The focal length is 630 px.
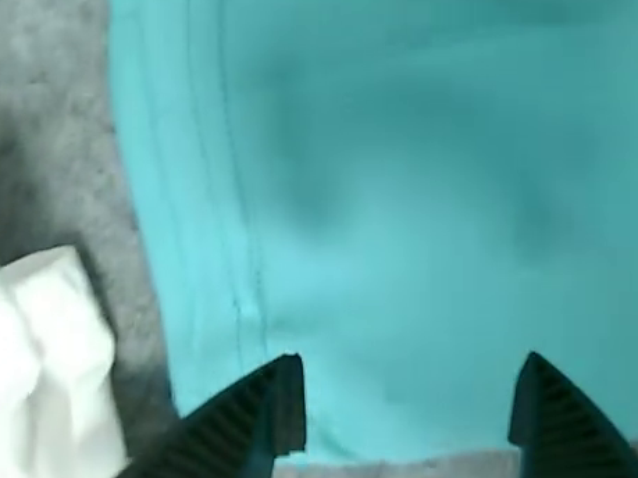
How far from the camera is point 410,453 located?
185 millimetres

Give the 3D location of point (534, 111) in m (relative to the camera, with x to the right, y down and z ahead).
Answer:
(0.051, -0.030, 0.149)

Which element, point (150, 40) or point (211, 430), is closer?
point (211, 430)

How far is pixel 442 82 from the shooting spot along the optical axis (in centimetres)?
14.7

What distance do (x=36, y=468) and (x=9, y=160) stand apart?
0.076m

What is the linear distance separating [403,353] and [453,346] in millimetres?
14

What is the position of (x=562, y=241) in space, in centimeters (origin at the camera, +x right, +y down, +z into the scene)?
(6.3, 0.1, 16.0)

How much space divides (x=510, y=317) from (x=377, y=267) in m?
0.040

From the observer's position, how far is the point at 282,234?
0.162 metres

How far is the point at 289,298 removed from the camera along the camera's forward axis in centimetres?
16.8

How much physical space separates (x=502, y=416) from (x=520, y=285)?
4.2 cm

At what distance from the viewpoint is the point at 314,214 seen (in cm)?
15.9

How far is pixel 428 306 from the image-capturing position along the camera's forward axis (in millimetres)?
168

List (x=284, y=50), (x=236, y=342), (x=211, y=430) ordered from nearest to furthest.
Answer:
1. (x=211, y=430)
2. (x=284, y=50)
3. (x=236, y=342)

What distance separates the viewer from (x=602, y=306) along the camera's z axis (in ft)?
0.546

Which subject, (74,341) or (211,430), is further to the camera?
(74,341)

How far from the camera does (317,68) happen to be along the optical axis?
0.147 m

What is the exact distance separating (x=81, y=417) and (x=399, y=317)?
0.088 metres

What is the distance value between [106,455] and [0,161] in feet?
0.260

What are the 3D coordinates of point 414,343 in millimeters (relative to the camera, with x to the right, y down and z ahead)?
(27, 29, 172)

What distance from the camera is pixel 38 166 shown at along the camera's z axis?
0.157 metres

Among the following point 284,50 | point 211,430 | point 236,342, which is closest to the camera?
point 211,430
